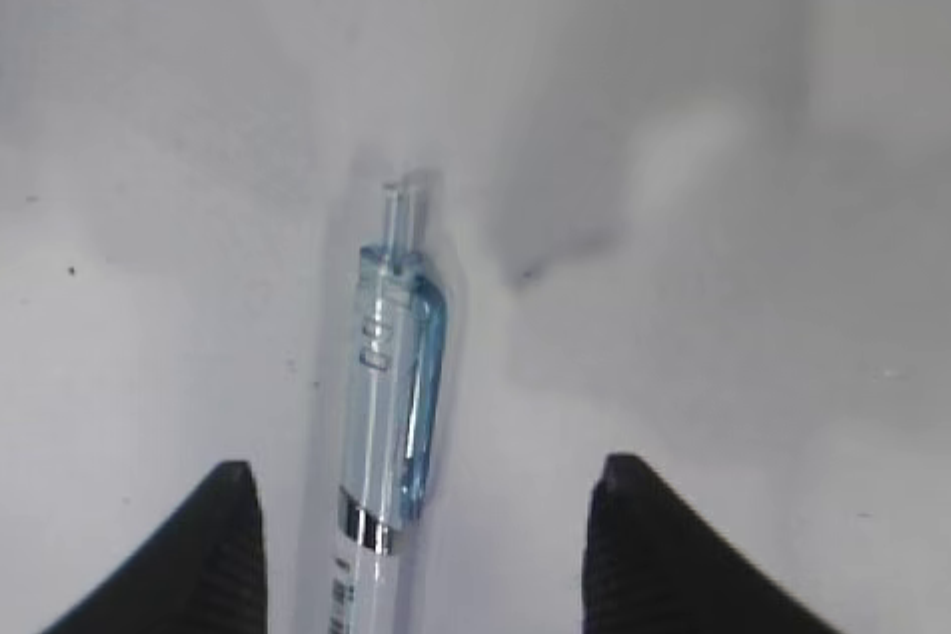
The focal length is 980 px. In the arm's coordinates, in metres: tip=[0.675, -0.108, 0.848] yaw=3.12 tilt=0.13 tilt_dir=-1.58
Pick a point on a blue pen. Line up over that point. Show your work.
Blue pen: pixel (400, 309)
Spot straight below the gripper: (415, 357)
Gap right in the image ≈ -0.002 m
Gap up in the image ≈ 0.009 m
Image right, in the arm's axes = (cos(yaw), sin(yaw)) = (cos(3.12), sin(3.12)) = (-1.000, 0.022)
Image up, in the arm's axes = (-sin(yaw), cos(yaw)) = (-0.022, -1.000)
Move = gap right × image right + gap up × image up = -0.002 × (-1.000, 0.022) + 0.009 × (-0.022, -1.000) = (0.002, -0.009) m
New position = tip + move = (0.675, -0.108) + (0.002, -0.009) = (0.677, -0.117) m
Length of the move = √(0.002² + (-0.009)²) = 0.009 m
Lined up before the move (within 0.02 m)? 0.009 < 0.02, so yes
